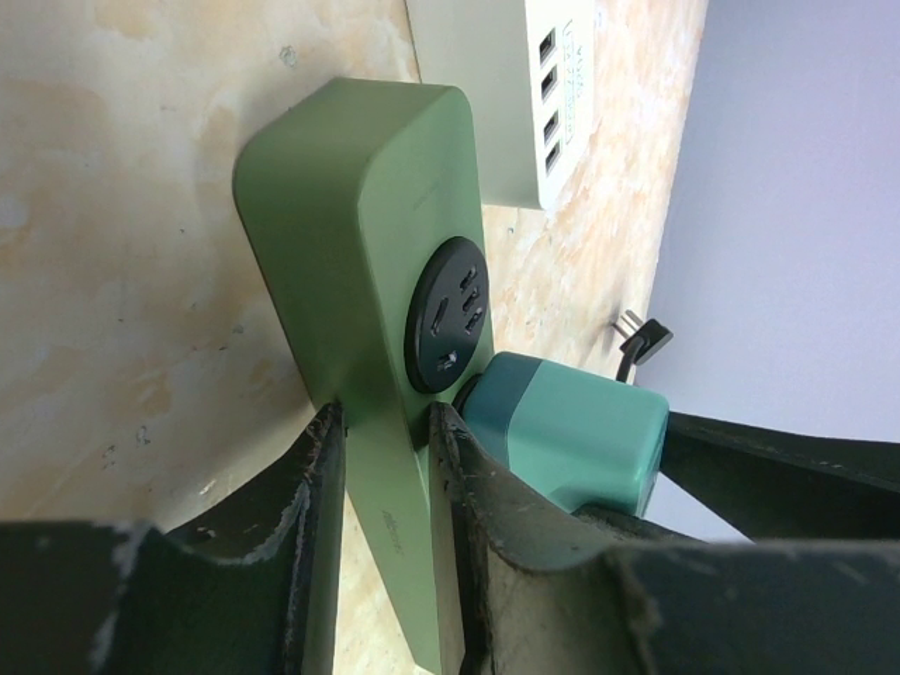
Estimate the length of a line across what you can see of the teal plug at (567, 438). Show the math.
Real size: about 4.7 cm
Edge pixels: (461, 407), (657, 465)
Apparent size = sqrt((657 - 461)^2 + (465 - 407)^2) = 204 px
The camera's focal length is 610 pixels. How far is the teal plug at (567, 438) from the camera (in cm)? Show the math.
Depth = focal length * real size / apparent size = 610 * 4.7 / 204 = 14.1 cm
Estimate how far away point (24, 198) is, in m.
0.08
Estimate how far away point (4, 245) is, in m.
0.08
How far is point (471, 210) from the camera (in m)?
0.14
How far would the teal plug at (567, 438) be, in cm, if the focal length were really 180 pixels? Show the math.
Depth = focal length * real size / apparent size = 180 * 4.7 / 204 = 4.1 cm
